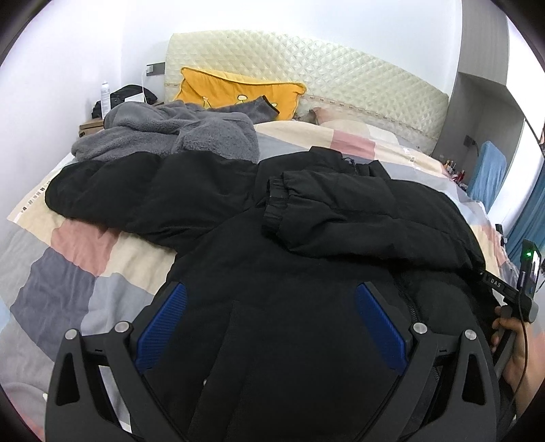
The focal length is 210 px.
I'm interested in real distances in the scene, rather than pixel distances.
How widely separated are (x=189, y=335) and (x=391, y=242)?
0.238 meters

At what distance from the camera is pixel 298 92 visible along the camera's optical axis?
84.1 centimetres

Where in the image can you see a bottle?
[105, 95]

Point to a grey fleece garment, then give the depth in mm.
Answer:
(170, 136), 471 mm

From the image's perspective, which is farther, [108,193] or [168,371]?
[108,193]

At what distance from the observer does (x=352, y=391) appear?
0.108 meters

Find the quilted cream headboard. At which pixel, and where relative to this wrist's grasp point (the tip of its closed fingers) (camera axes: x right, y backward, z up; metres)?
(323, 71), offset (0.278, -0.723, 0.828)

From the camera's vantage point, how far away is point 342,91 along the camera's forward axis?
90.5cm

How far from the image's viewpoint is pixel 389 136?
2.689ft

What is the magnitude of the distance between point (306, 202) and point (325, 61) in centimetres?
102.7

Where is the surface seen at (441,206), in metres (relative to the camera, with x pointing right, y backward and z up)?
(0.288, -0.264, 0.029)

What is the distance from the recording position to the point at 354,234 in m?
0.232

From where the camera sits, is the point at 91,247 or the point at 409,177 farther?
the point at 409,177

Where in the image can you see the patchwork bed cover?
[78,258]

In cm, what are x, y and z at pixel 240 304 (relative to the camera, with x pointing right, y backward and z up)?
(-2.8, -18.5, -7.6)

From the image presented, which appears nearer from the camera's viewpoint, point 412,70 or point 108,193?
point 108,193

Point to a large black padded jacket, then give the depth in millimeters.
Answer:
[289,265], 230 millimeters

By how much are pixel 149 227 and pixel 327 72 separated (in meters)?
1.101

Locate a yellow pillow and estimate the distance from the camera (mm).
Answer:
[238,92], 837 mm

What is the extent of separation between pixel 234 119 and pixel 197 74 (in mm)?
589

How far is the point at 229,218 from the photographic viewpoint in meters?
0.286

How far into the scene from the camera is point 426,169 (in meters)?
0.699

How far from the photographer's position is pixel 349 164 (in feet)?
1.421
